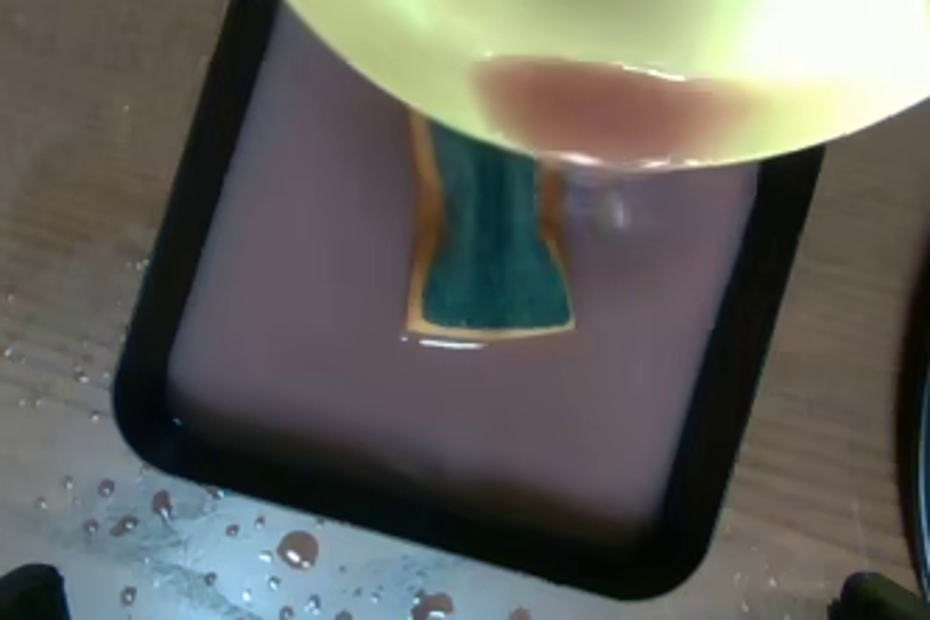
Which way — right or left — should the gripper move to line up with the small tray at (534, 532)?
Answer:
right
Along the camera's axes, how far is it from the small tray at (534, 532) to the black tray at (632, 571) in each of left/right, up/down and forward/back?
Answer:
3.4 cm to the right, 1.4 cm down, 0.2 cm forward
